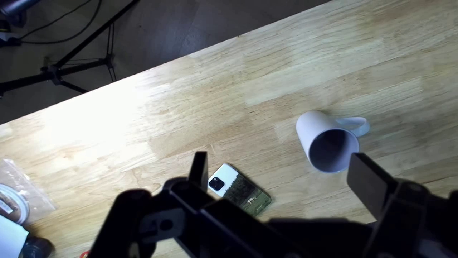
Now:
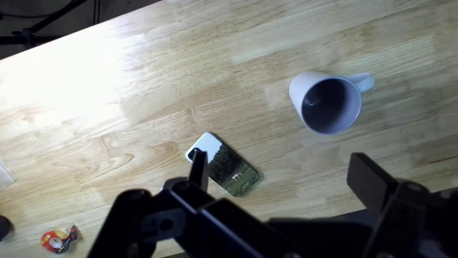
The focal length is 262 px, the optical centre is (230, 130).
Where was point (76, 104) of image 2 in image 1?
[110, 143]
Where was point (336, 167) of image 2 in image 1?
[339, 190]
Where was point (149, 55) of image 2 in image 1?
[174, 100]
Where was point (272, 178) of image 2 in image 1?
[282, 200]
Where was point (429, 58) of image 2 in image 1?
[418, 96]
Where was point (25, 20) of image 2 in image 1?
[42, 46]
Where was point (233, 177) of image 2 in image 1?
[248, 201]
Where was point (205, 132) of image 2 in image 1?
[223, 164]
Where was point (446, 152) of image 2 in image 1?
[435, 174]
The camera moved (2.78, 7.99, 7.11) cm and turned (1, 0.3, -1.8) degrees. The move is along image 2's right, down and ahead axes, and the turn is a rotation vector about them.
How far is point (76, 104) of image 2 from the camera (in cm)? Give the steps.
Match in image 1: (110, 143)
Lens distortion: small
Without the rotation = (110, 143) rotated by (-1, -0.3, 1.8) degrees = (108, 144)
Parallax in y = 144 - 104 = 40 px
Pixels from centre = 144 - 130 = 14 px
Depth = (focal length × move down - pixels from centre × move ahead) / parallax = (262 × 7.99 - 14 × 7.11) / 40 = (2093.38 - 99.54) / 40 = 1993.84 / 40 = 49.8 cm
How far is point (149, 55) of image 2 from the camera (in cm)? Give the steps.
Match in image 1: (174, 100)
Lens distortion: small
Without the rotation = (174, 100) rotated by (-1, -0.3, 1.8) degrees = (174, 103)
Parallax in y = 103 - 55 = 48 px
Pixels from centre = 103 - 130 = -27 px
Depth = (focal length × move down - pixels from centre × move ahead) / parallax = (262 × 7.99 - (-27) × 7.11) / 48 = (2093.38 - (-191.97)) / 48 = 2285.35 / 48 = 47.6 cm
